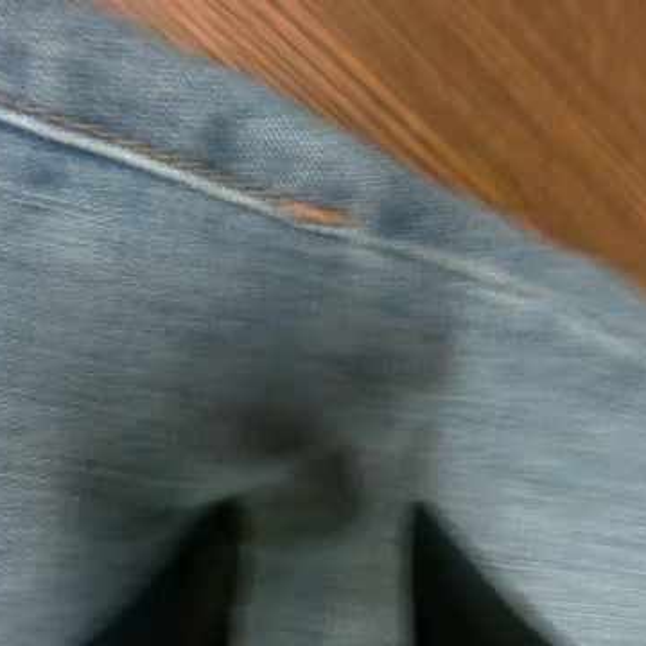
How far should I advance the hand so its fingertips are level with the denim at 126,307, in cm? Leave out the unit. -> 1.3
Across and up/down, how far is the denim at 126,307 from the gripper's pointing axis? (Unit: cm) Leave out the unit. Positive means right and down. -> [-3.1, -3.4]
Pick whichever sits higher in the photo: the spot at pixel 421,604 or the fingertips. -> the fingertips
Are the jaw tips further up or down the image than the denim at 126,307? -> down
